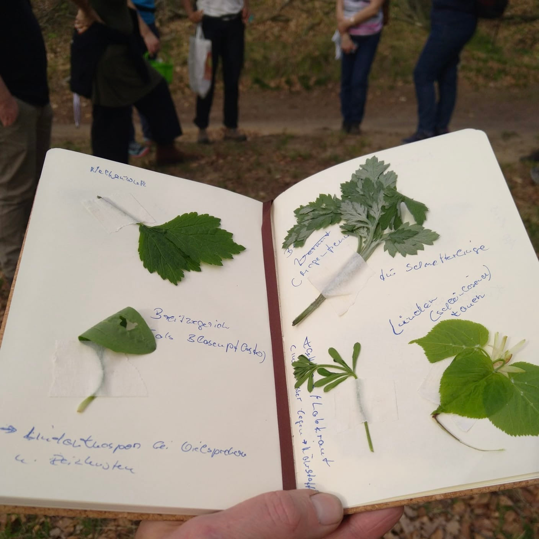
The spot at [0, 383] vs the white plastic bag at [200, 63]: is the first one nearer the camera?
Yes
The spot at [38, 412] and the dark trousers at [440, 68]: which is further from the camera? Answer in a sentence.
The dark trousers at [440, 68] are the more distant one.
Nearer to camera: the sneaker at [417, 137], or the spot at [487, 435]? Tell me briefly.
Going with the spot at [487, 435].
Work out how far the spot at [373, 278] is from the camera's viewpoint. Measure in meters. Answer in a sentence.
The depth is 1.95 m.
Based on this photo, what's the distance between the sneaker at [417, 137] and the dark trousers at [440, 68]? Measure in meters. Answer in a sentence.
That's roughly 0.46 m.
